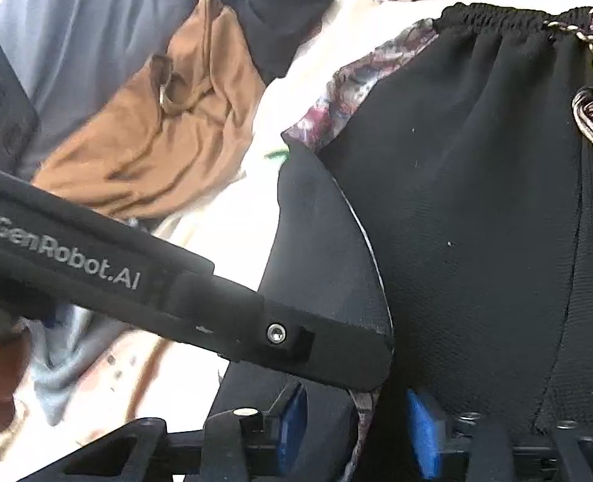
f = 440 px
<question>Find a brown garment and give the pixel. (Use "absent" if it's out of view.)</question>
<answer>(168,121)</answer>
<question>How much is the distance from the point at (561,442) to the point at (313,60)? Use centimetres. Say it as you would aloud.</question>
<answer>fifty-three centimetres</answer>
